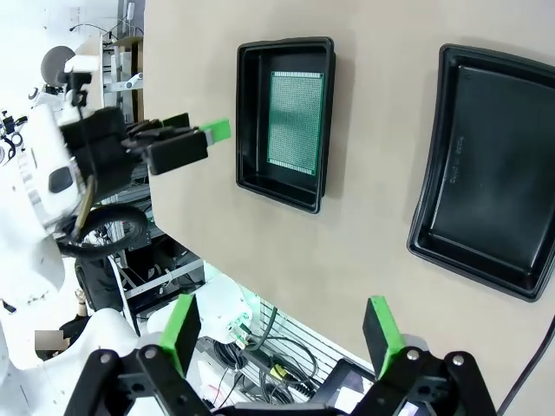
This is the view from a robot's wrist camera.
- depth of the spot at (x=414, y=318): 12.6 inches.
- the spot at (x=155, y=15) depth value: 20.0 inches.
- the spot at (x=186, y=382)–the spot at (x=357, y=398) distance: 23.1 inches.
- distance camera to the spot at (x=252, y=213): 18.3 inches.
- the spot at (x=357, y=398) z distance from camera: 21.4 inches.
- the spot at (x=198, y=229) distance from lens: 23.5 inches.
